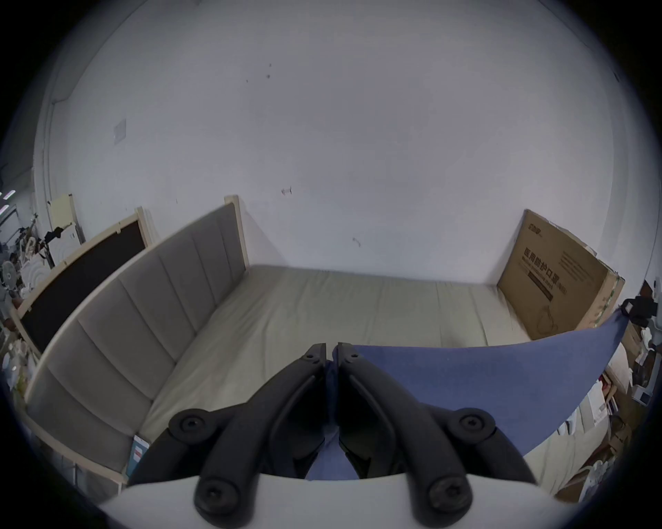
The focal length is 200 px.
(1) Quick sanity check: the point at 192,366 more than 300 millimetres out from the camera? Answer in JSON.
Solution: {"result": true}
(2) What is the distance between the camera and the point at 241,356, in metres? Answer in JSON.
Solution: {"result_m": 0.551}
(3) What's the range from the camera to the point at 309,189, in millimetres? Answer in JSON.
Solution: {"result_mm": 821}
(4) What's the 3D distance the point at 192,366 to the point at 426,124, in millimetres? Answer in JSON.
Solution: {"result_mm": 1249}
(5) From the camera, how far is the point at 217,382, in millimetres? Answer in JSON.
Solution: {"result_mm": 456}
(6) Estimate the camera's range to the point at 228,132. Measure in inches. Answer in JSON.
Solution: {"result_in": 27.4}
